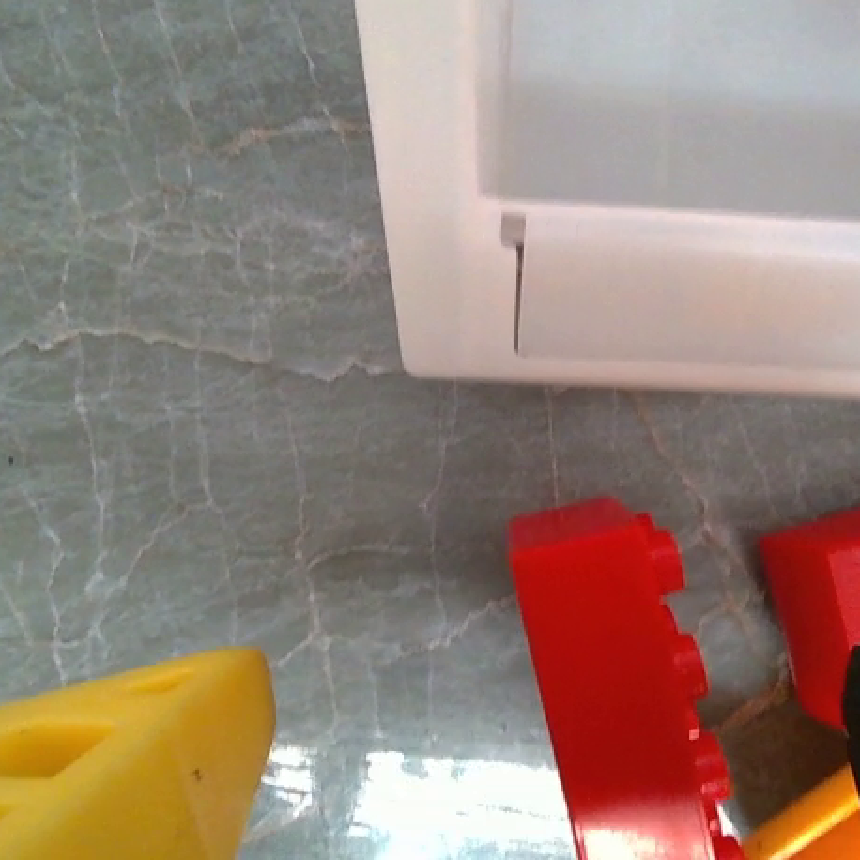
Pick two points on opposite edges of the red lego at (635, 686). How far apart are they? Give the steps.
Real size ≈ 2.3 cm
Endpoints: (544, 707), (704, 671)
Size in pixels = √((704 - 544)² + (707 - 671)²) = 164 px
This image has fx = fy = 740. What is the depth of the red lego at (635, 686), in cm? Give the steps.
Distance from the camera = focal length · real size / size in pixels = 740 · 2.3 / 164 = 10.4 cm
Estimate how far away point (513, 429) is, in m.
0.131
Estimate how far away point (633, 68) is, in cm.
12.9
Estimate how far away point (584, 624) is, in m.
0.102
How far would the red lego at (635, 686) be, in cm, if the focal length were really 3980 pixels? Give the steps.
Distance from the camera = focal length · real size / size in pixels = 3980 · 2.3 / 164 = 55.8 cm
